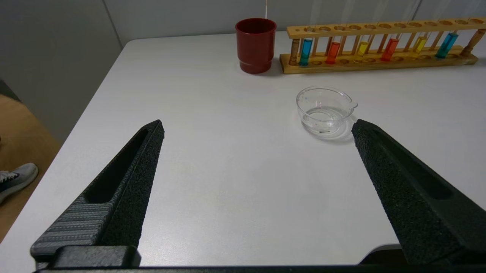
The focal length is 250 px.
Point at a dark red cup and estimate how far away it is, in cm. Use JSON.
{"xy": [255, 57], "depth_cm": 49.4}
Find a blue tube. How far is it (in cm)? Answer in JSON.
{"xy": [449, 40], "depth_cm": 48.4}
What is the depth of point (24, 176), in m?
1.390
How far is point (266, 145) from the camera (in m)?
0.377
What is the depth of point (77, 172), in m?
0.357
